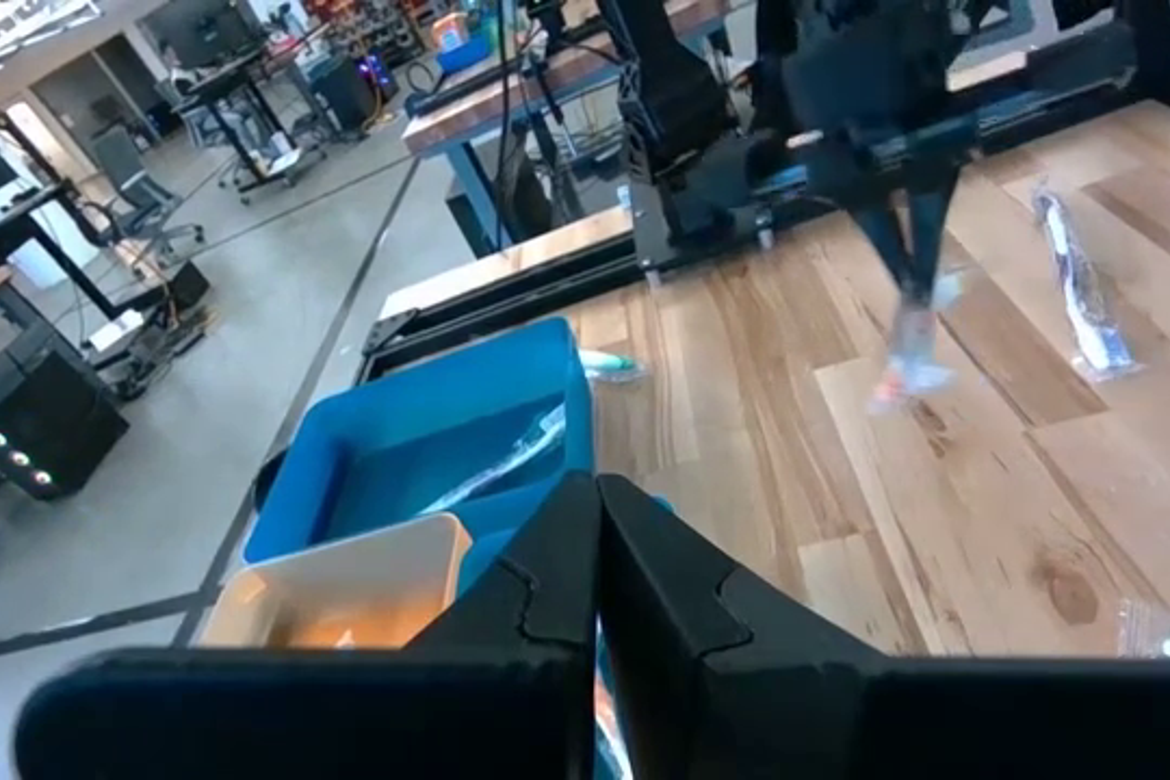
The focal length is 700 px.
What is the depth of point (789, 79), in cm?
30.7
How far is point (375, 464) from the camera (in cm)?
63.4
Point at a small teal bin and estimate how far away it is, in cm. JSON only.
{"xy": [401, 436], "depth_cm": 64.3}
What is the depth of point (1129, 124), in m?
0.55
